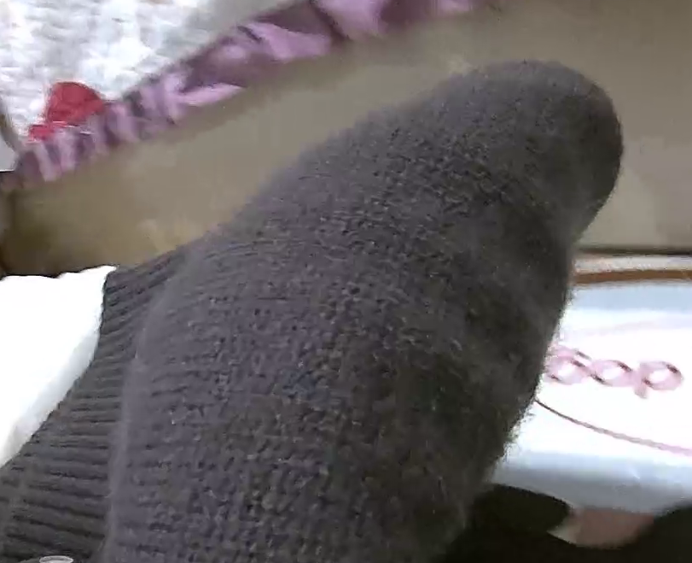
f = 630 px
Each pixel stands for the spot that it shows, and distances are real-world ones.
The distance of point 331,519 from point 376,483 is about 0.008 m.
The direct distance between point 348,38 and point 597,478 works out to 0.301 m.
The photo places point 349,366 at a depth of 0.085 m.
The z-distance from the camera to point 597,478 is 0.290 m.
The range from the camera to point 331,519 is 0.075 m.
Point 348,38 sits 0.402 m from the camera.
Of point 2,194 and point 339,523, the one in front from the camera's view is point 339,523.
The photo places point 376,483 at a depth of 0.079 m.
